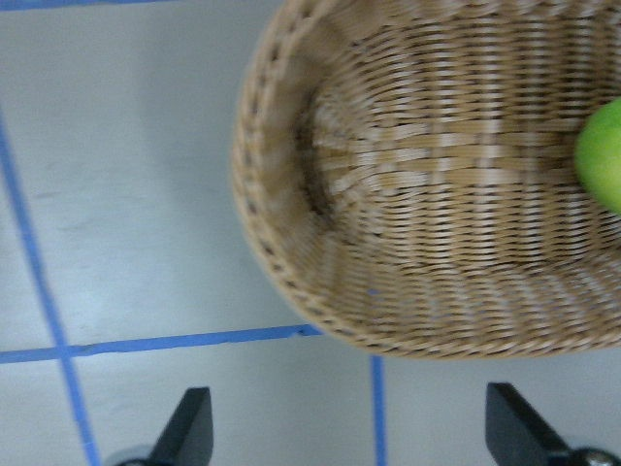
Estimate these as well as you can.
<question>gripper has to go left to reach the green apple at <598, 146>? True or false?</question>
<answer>false</answer>
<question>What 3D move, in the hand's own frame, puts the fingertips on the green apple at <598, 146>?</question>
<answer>right: 6.3 inches, up: 3.8 inches and forward: 4.8 inches</answer>
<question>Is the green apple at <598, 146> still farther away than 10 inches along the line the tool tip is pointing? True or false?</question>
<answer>false</answer>
